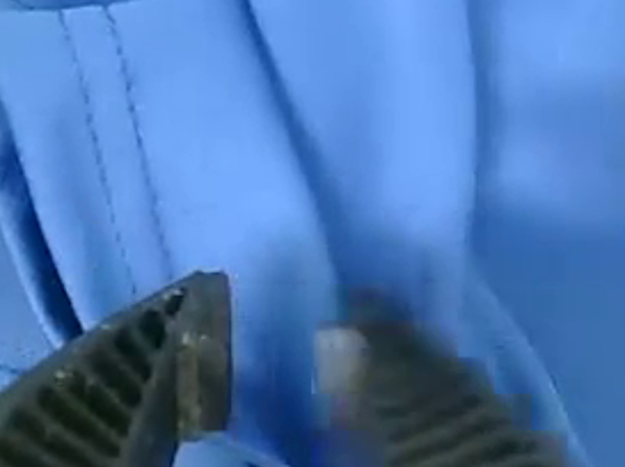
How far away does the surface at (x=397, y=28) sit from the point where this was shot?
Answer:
roughly 14.0 centimetres
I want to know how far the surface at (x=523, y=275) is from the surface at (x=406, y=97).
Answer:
roughly 3.6 centimetres
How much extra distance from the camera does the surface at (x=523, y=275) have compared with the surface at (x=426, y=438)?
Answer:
roughly 5.6 centimetres
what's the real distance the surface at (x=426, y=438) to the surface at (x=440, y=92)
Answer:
roughly 5.6 centimetres
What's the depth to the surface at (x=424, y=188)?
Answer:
roughly 14.4 centimetres
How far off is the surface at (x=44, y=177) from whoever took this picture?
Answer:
roughly 14.0 centimetres
